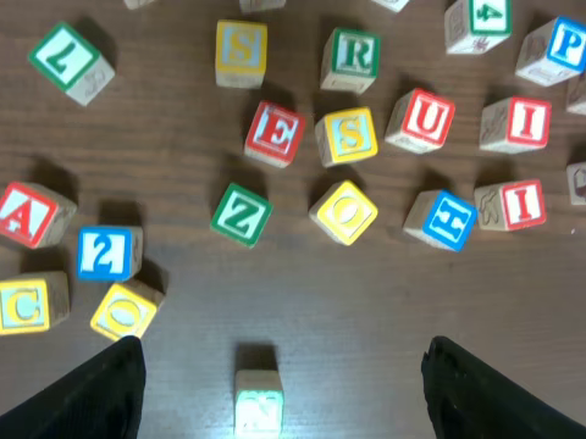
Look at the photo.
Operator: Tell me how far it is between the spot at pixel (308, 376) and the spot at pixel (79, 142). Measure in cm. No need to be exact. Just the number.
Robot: 22
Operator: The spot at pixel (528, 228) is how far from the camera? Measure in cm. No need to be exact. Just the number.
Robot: 30
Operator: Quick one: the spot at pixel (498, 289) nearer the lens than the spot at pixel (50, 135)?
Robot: Nope.
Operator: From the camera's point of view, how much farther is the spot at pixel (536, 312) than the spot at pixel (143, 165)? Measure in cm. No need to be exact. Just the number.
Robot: 5
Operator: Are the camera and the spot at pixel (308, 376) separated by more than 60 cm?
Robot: Nope.
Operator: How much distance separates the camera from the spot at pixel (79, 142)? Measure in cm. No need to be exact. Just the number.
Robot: 25
